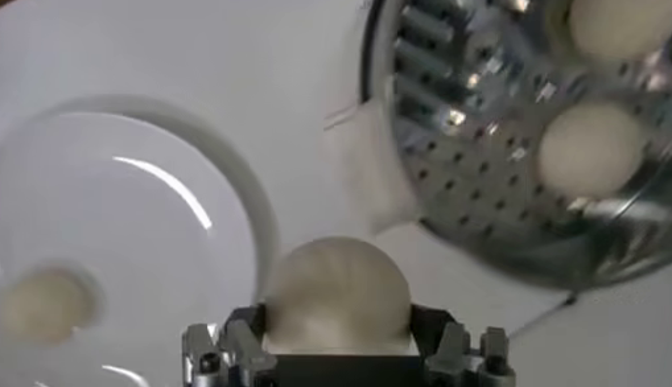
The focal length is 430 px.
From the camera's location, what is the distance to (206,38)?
0.442m

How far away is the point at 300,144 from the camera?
1.557 ft

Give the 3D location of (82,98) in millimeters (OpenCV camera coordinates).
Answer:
(-258, -96, 430)

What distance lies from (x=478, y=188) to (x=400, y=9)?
0.165m

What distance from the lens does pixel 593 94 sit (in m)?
0.361

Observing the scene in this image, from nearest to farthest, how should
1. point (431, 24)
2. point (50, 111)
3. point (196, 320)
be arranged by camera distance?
point (431, 24)
point (50, 111)
point (196, 320)

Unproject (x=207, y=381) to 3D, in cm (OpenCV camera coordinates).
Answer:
(-4.2, 6.2, 13.8)

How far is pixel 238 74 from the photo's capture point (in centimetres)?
45.3

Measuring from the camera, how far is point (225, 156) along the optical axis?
0.463 meters

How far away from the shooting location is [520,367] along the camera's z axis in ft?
1.642

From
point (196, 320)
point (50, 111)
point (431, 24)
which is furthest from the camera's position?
point (196, 320)

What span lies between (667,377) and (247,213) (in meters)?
0.515

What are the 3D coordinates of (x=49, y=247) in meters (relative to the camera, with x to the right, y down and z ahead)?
(-0.307, 0.058, 0.444)

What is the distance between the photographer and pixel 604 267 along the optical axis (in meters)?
0.322

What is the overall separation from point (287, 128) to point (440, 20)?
199 millimetres

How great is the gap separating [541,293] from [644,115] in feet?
0.873

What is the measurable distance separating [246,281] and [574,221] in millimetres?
326

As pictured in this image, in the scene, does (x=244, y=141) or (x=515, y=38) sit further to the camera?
(x=244, y=141)

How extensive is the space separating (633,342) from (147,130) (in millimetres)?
584

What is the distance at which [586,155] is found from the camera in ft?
1.078

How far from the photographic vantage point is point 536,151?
0.362 meters

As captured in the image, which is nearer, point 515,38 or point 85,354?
point 515,38

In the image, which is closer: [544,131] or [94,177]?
[544,131]
